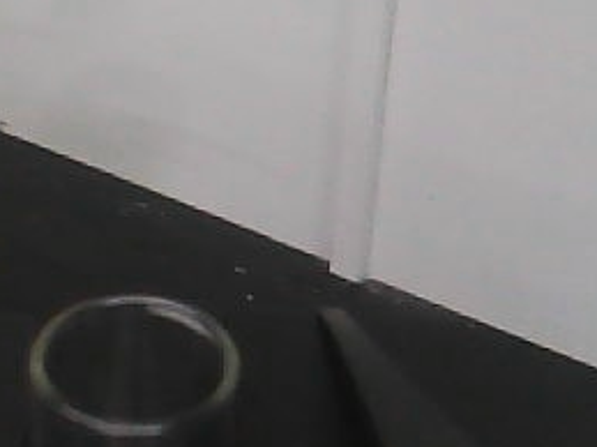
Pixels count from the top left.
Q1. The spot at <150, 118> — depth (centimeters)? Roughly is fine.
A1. 99 cm, roughly.

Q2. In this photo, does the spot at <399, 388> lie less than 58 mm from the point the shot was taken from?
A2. Nope

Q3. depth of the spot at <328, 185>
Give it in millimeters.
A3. Approximately 914 mm.

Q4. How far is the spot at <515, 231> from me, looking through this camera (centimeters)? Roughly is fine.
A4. The spot at <515, 231> sits about 84 cm away.

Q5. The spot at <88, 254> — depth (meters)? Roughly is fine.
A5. 0.92 m, roughly.

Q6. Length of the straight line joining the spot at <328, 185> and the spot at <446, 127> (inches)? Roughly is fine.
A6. Approximately 5 in.

